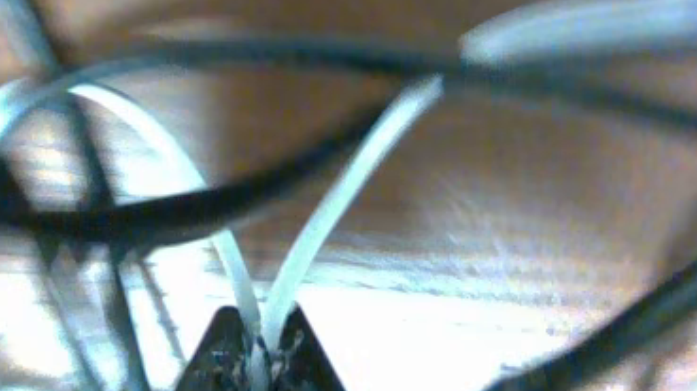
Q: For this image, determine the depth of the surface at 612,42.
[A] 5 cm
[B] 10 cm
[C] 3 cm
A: [B]
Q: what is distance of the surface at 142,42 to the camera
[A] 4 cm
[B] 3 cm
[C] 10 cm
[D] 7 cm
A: [C]
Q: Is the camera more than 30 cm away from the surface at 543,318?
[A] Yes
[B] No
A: [B]
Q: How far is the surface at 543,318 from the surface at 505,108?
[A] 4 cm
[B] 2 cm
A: [A]
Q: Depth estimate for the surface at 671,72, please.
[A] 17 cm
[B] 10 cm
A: [B]
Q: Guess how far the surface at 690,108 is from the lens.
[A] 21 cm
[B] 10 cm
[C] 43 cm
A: [B]
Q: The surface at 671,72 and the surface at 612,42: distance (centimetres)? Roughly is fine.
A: 1 cm.
